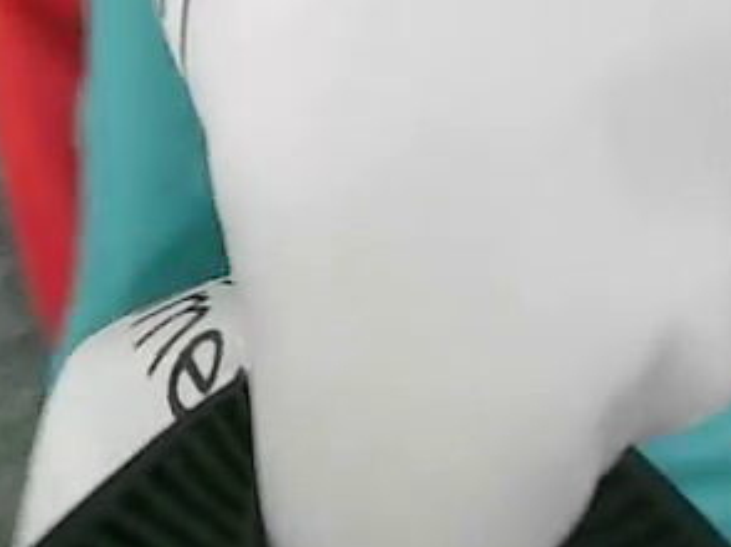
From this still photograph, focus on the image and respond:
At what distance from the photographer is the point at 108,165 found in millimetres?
207

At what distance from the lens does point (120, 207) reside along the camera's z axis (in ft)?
0.677

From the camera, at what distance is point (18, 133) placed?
224 millimetres

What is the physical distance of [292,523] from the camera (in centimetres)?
10.6

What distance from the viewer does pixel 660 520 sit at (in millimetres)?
100

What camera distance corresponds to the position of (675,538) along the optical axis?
0.098m

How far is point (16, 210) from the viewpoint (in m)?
0.232

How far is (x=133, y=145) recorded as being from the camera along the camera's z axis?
0.204 meters
